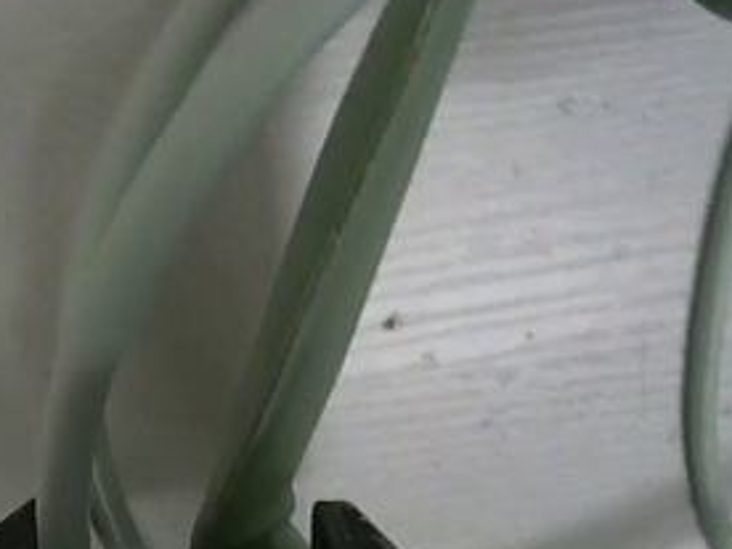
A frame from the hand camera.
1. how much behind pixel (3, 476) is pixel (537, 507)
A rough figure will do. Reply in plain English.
Depth difference is 24 millimeters.
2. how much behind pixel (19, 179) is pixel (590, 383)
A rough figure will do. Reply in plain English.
Depth difference is 32 millimeters.
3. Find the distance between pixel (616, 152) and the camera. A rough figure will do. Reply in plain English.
Depth: 152 millimeters.
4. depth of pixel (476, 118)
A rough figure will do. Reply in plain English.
I'd estimate 146 millimeters.
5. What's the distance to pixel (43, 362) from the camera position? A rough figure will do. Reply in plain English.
Roughly 143 millimeters.
